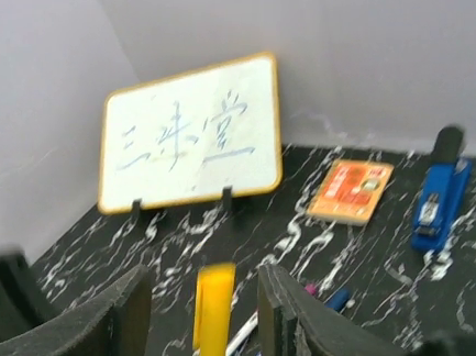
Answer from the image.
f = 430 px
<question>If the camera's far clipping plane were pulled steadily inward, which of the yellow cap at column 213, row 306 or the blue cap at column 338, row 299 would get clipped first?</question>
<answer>the blue cap</answer>
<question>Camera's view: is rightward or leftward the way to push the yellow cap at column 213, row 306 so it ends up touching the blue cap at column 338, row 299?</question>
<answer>rightward</answer>
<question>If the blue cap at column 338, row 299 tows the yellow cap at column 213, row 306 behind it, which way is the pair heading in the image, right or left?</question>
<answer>right</answer>
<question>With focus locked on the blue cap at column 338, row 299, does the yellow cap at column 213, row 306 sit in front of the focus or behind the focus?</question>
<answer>in front of the focus</answer>
